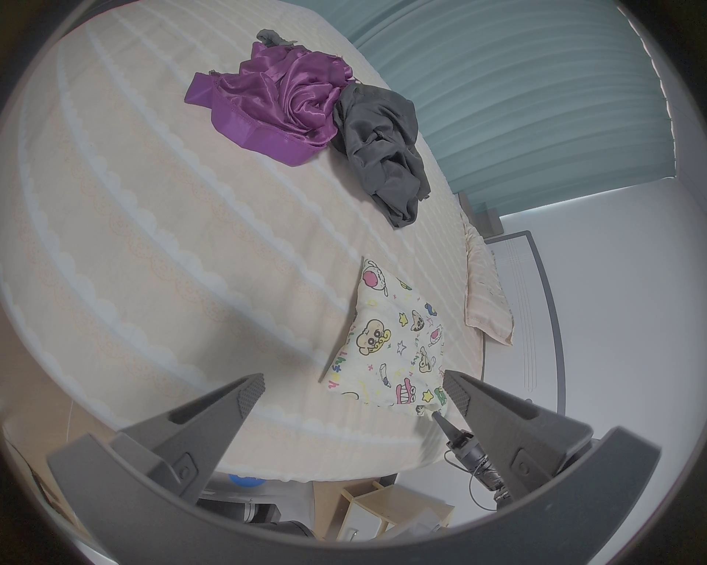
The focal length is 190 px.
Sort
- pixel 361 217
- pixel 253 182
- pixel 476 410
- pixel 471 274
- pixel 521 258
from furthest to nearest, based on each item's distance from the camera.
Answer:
pixel 521 258
pixel 471 274
pixel 361 217
pixel 253 182
pixel 476 410

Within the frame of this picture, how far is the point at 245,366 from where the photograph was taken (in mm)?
153

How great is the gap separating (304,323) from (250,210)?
138 millimetres

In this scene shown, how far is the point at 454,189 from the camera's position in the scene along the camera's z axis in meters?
1.44

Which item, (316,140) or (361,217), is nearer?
(316,140)

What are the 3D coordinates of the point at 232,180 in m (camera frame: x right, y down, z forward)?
(-0.131, -0.111, 0.171)

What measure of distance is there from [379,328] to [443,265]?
477 mm

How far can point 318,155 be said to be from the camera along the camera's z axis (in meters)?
0.27

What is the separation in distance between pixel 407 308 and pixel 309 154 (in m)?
0.28

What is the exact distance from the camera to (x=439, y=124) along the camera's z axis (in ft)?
3.37

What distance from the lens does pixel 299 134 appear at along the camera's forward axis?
219 millimetres

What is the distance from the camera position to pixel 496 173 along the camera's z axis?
3.778 feet

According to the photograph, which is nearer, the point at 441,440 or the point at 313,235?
the point at 313,235

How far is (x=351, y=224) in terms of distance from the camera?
0.30 meters

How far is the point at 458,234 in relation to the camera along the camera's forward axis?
0.89 m

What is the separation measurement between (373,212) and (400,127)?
0.18 meters

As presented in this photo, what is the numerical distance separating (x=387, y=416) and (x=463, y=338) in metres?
0.55

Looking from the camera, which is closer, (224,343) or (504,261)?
(224,343)

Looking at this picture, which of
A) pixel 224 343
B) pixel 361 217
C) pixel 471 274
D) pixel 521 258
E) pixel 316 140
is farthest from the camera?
pixel 521 258

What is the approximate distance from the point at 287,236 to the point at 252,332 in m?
0.11

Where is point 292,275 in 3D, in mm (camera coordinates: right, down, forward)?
(-68, -8, 209)

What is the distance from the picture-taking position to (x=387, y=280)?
0.903 feet

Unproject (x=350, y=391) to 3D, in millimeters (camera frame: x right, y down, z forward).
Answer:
(-3, 128, 206)
